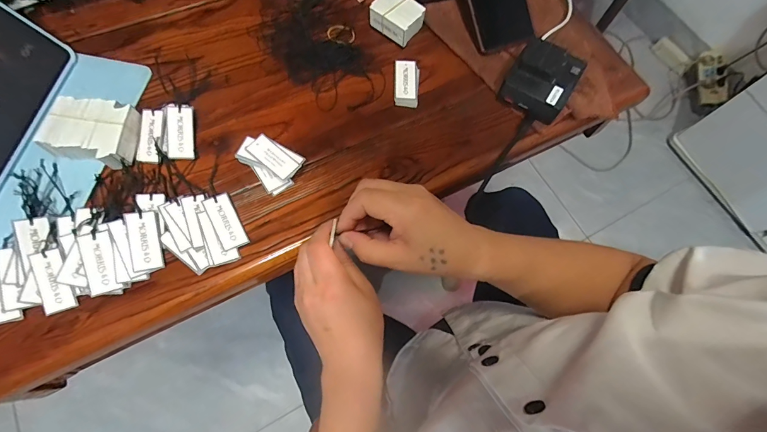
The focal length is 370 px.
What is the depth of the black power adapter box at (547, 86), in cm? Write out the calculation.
Opposite edges: (562, 47), (524, 111)
True size ≈ 8.6 cm
Apparent size = sqrt((562 - 524)^2 + (111 - 47)^2) = 74 px
Distance = focal length * true size / apparent size = 370 * 8.6 / 74 = 43.0 cm
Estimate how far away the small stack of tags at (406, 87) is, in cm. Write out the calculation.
Opposite edges: (407, 60), (406, 107)
True size ≈ 5.7 cm
Apparent size = sqrt((407 - 406)^2 + (107 - 60)^2) = 47 px
Distance = focal length * true size / apparent size = 370 * 5.7 / 47 = 44.9 cm
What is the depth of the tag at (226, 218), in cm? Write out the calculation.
Opposite edges: (214, 197), (238, 248)
True size ≈ 5.6 cm
Apparent size = sqrt((238 - 214)^2 + (248 - 197)^2) = 56 px
Distance = focal length * true size / apparent size = 370 * 5.6 / 56 = 37.0 cm
